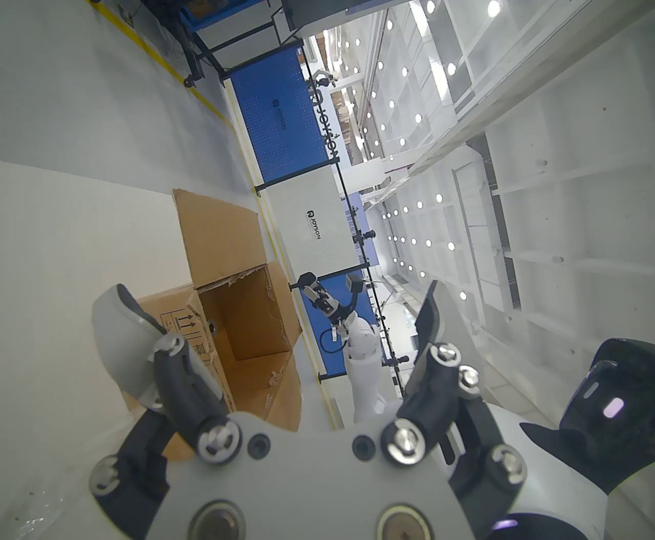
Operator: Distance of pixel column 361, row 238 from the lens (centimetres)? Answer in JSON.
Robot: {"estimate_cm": 322.9}
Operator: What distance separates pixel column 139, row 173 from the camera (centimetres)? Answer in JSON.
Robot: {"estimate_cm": 129.9}
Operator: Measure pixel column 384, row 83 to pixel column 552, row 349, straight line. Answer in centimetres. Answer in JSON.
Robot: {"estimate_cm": 708.7}
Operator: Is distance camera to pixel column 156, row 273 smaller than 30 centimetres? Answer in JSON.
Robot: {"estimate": false}
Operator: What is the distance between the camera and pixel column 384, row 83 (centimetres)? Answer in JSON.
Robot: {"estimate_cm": 615.7}
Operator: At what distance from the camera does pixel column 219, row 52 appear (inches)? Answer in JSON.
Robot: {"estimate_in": 102.2}
